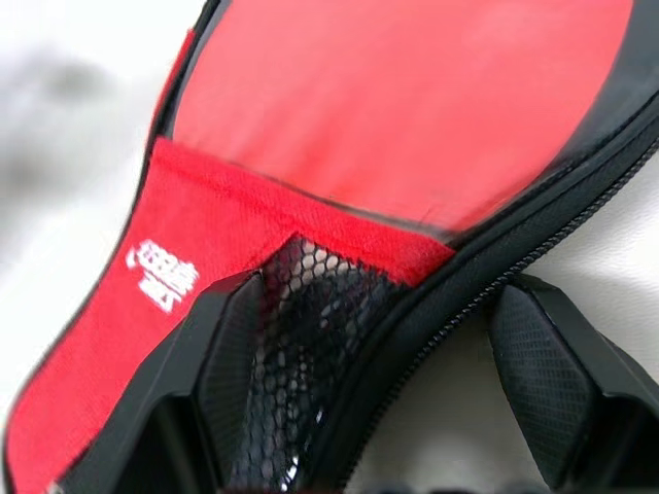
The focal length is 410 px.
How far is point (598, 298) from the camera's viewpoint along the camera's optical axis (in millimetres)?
88

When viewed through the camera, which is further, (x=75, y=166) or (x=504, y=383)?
(x=75, y=166)

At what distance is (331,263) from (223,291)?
2.6cm

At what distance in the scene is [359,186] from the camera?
0.339 ft

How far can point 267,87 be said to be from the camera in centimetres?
13.2

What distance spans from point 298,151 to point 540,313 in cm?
7.6

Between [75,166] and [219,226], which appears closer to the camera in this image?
[219,226]

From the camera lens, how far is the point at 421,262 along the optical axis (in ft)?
0.269

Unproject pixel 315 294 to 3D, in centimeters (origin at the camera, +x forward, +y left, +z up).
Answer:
(9.5, 0.2, -1.1)

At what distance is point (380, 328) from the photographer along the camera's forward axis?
8.4cm

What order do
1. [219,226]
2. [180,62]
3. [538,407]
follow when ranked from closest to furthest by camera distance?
[538,407] < [219,226] < [180,62]

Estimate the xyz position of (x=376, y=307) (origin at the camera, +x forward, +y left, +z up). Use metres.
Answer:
(0.085, -0.011, -0.013)

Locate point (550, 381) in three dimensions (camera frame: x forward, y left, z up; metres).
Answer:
(0.070, -0.040, -0.023)

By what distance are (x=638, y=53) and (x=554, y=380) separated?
69 mm

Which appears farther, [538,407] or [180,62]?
[180,62]

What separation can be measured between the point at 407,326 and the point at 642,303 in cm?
5.1

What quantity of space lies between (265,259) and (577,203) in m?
0.073

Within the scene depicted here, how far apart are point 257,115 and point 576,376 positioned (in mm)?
112

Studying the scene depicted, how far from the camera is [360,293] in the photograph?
8.8 centimetres

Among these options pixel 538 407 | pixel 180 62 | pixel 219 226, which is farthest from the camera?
pixel 180 62

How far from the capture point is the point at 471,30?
9.9 centimetres

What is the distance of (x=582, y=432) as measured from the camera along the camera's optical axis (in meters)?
0.062

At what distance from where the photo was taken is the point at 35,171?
0.226m
